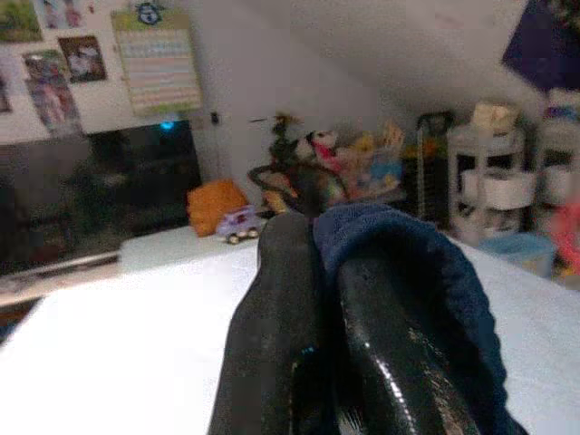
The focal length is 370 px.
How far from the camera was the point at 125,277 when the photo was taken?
0.868m

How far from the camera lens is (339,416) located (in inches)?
2.51

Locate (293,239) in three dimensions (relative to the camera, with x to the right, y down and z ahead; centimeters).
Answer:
(0.0, 0.5, 7.8)

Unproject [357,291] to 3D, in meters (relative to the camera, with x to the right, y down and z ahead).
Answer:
(0.011, 0.013, 0.065)

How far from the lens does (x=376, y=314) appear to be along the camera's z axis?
0.061m

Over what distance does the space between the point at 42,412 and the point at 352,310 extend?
49.9 centimetres

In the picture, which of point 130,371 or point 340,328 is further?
point 130,371

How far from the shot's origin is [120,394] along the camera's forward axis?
1.393ft

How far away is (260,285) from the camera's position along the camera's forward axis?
0.068 metres

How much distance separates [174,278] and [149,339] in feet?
0.968

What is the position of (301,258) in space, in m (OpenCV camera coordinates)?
(0.002, 0.008, 0.072)

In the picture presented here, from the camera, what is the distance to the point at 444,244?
0.240ft

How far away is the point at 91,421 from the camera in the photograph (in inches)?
15.27

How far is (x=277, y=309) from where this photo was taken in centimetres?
6.1

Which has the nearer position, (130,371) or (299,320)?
(299,320)

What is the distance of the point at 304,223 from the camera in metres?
0.086

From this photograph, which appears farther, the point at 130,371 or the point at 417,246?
the point at 130,371

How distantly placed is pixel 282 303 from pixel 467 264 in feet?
0.127

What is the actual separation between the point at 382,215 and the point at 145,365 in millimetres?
490

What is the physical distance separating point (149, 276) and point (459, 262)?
2.855 feet
